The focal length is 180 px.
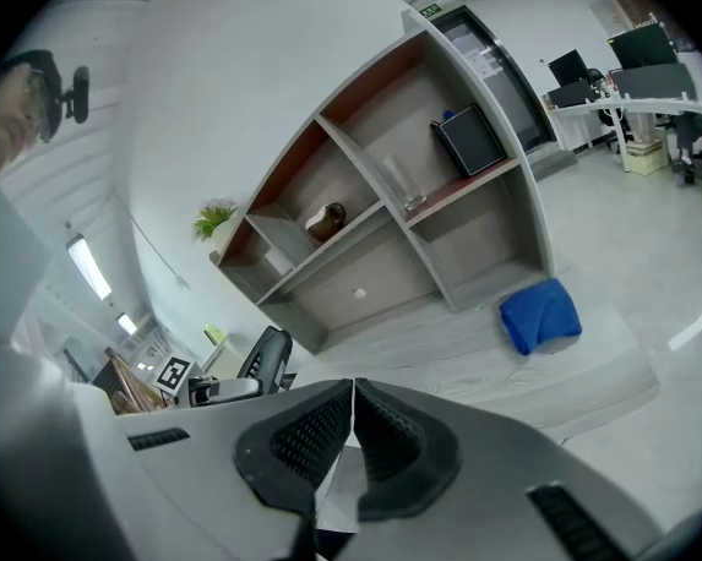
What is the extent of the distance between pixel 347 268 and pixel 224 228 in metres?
0.457

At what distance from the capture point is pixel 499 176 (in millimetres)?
337

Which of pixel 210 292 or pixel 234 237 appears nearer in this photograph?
pixel 234 237

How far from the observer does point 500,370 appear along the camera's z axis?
0.259 metres

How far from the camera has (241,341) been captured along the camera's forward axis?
1.496 m

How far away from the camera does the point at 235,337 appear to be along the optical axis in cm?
150.1

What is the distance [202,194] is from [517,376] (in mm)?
1173

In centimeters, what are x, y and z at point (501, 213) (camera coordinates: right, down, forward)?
(38.2, -17.6, 38.1)

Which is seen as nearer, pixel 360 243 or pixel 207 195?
pixel 360 243

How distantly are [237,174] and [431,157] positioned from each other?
2.065 feet

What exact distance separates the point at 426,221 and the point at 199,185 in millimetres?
922

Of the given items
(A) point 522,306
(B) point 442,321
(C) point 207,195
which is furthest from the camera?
(C) point 207,195

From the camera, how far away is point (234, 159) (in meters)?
0.532

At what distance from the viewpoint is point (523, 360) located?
0.780 feet

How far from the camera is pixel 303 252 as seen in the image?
1.836ft

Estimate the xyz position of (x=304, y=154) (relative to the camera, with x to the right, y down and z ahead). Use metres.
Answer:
(-0.117, -0.312, 0.410)

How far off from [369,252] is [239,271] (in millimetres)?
523

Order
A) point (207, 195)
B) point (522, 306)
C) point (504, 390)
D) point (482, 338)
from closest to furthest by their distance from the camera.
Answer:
point (504, 390), point (522, 306), point (482, 338), point (207, 195)

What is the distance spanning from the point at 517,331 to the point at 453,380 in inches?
6.11

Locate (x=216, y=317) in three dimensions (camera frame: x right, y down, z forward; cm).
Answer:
(-118.9, 31.5, 142.0)

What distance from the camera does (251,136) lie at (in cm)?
46.9

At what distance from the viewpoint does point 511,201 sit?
1.149 feet

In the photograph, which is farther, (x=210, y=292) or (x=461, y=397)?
(x=210, y=292)
